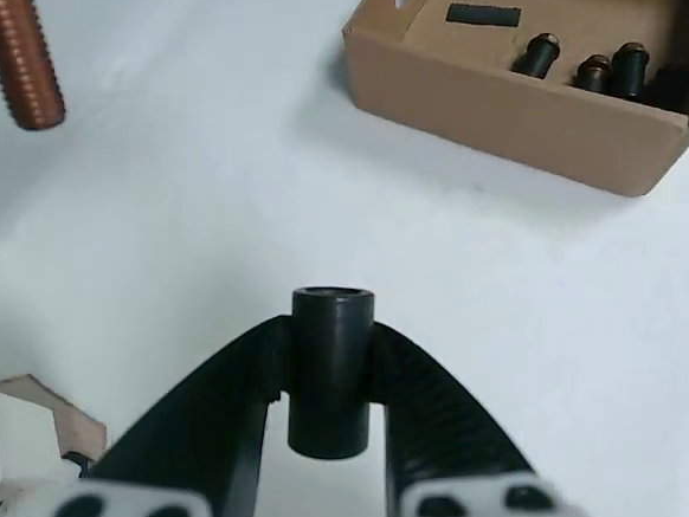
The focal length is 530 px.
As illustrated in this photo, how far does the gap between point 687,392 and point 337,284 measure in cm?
18.3

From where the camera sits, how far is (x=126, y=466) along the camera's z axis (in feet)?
0.274

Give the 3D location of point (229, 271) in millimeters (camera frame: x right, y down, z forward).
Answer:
(-70, 8, 324)

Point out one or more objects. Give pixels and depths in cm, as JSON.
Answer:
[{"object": "smooth black sleeve", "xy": [330, 385], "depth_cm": 12.9}]

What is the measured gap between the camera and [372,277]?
307 mm

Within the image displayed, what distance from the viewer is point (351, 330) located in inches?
5.09

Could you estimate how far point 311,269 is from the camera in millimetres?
316

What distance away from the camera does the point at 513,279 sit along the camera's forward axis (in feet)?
0.965

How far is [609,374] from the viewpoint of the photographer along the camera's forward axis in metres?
0.264

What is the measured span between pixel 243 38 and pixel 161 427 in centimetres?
37.4

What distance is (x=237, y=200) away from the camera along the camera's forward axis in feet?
1.135

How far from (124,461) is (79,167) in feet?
1.125

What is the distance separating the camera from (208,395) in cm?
10.5

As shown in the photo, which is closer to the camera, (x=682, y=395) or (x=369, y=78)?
(x=682, y=395)

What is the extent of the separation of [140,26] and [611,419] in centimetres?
42.9

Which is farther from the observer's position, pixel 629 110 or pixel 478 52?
pixel 478 52

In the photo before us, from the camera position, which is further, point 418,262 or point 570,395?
point 418,262

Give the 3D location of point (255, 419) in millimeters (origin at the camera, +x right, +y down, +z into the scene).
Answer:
(-17, 31, 104)
